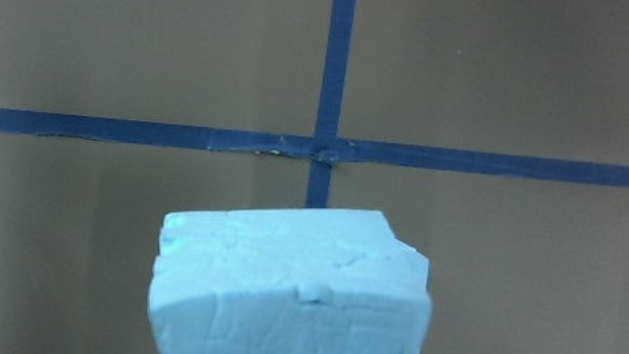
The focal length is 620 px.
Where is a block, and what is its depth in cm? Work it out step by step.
Location: (289, 314)
Opposite edges: (155, 339), (423, 339)
Apparent size = 423 - 155 = 268 px
Actual size ≈ 5.8 cm
Distance from the camera = focal length × actual size / apparent size = 620 × 5.8 / 268 = 13.4 cm
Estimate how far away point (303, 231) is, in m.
0.159
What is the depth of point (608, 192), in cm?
28.9
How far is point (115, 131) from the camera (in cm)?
26.8
